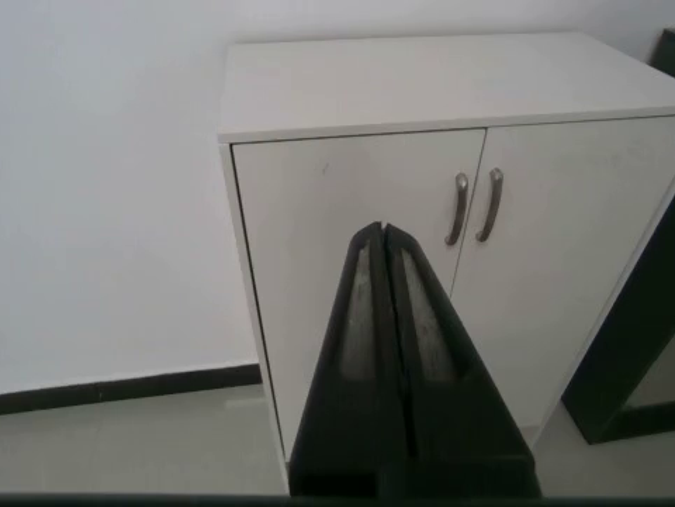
**Tell me: the spot at pixel (657, 372) or the spot at pixel (568, 179), which is nearer the camera?**
The spot at pixel (568, 179).

**Tell me: the spot at pixel (139, 34) or the spot at pixel (187, 197), which is nearer the camera?**
The spot at pixel (139, 34).

**Tell me: the spot at pixel (18, 276) or the spot at pixel (11, 475), which is nearer the camera?**
The spot at pixel (18, 276).

**600 millimetres — is the spot at pixel (117, 255) closer than that to the camera? Return a boolean.**
False

**How long would a straight line from the spot at pixel (568, 179) to the spot at pixel (18, 276) be in millimeters? A rough figure will do. Spell it out.**
Eight hundred fourteen millimetres.

**dist the spot at pixel (11, 475) to the spot at pixel (657, 372) in millimeters? A rough figure will do. Spell it out.**
One thousand one hundred eighty-six millimetres.

